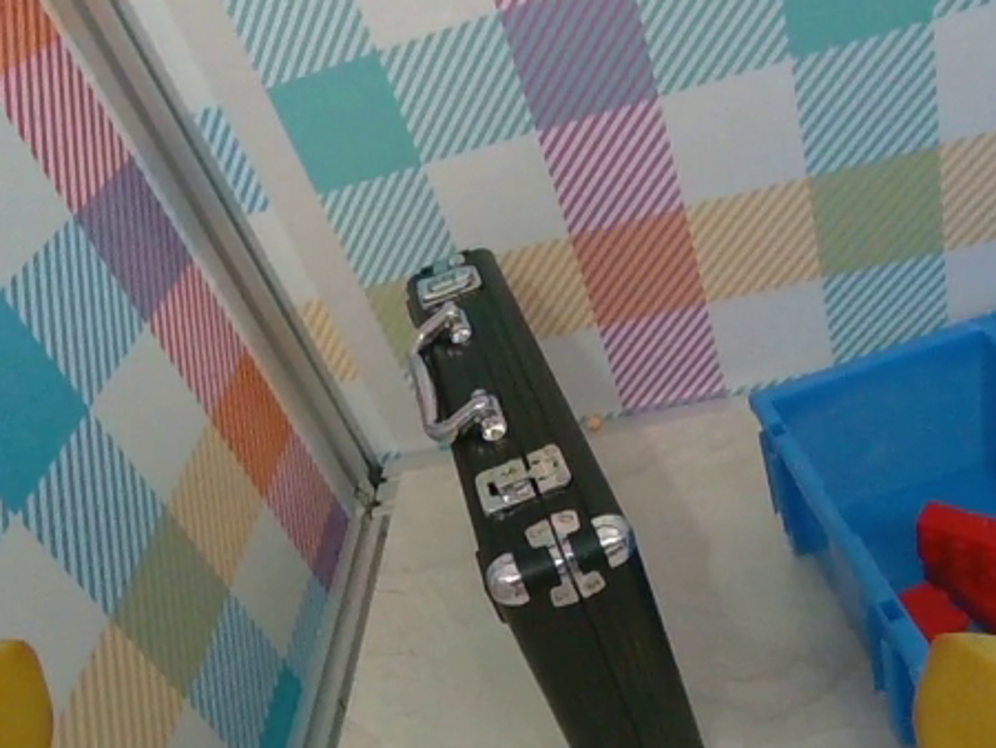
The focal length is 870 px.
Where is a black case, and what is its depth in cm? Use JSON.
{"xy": [561, 563], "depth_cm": 35.5}
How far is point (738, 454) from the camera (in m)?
0.658
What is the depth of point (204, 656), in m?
0.570
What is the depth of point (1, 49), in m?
0.508
